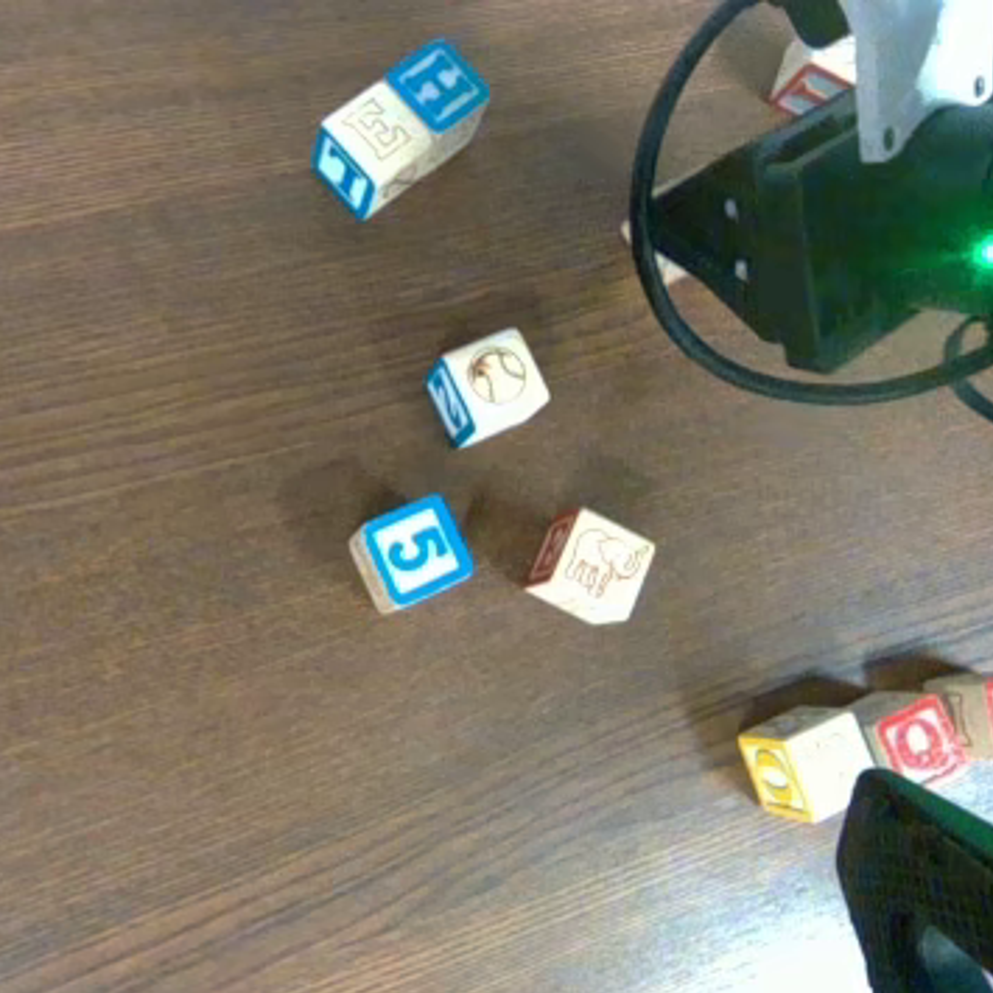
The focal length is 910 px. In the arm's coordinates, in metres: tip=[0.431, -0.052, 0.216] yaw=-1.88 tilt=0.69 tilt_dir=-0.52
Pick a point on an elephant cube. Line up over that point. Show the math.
Elephant cube: at (588, 572)
Spot straight below the gripper: (286, 738)
Error right in the image ≈ 0.100 m
Error up in the image ≈ 0.057 m
Image right, in the arm's axes = (cos(yaw), sin(yaw)) = (cos(-1.88), sin(-1.88)) = (-0.304, -0.953)
Image up, in the arm's axes = (-sin(yaw), cos(yaw)) = (0.953, -0.304)
Move = error right * image right + error up * image up = 0.100 * (-0.304, -0.953) + 0.057 * (0.953, -0.304) = (0.024, -0.113) m
New position = tip + move = (0.431, -0.052) + (0.024, -0.113) = (0.455, -0.165) m
Distance to move = sqrt(0.024^2 + (-0.113)^2) = 0.116 m
Lined up before the move (within 0.02 m)? 0.116 >= 0.02, so no
